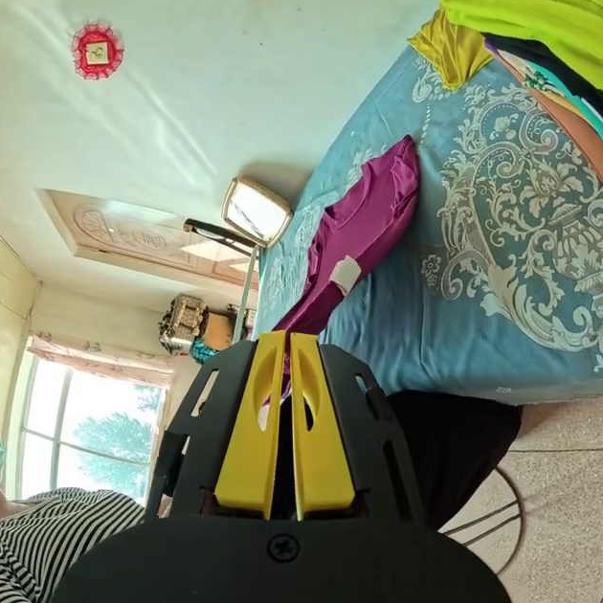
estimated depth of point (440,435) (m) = 0.3
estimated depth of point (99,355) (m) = 2.6
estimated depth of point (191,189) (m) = 1.4
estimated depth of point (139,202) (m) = 1.4
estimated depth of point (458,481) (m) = 0.3
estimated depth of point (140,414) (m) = 2.9
